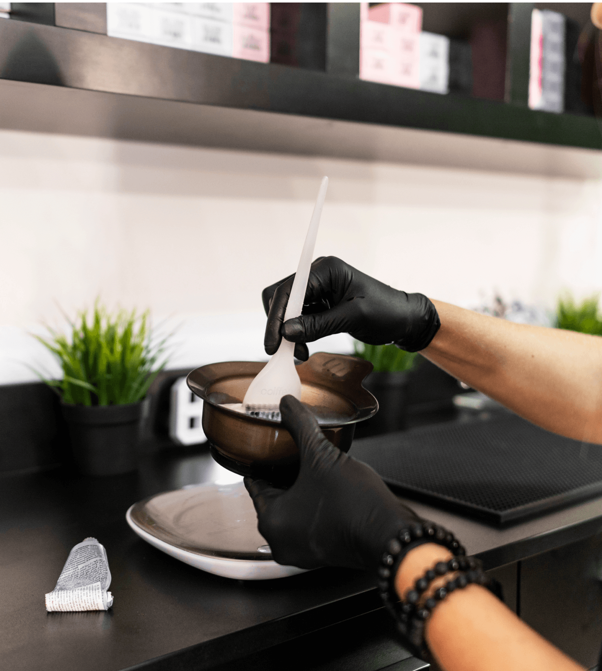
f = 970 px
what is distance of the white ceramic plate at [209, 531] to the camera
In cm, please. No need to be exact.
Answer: 83cm
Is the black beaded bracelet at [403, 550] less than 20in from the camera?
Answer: No
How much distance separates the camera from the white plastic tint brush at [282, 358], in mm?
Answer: 814mm
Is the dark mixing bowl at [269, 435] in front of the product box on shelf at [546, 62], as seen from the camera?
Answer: Yes
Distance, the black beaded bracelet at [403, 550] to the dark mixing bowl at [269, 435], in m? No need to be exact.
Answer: 0.13m
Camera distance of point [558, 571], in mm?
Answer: 951mm
